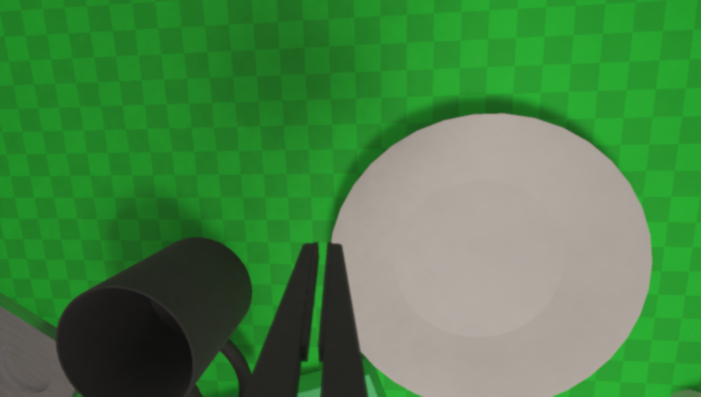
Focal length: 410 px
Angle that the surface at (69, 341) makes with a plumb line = 1°
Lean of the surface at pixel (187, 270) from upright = 1°
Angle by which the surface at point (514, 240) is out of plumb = 90°
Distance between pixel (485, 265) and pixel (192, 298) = 181 mm
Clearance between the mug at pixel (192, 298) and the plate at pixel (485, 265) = 62 mm
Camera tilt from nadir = 14°
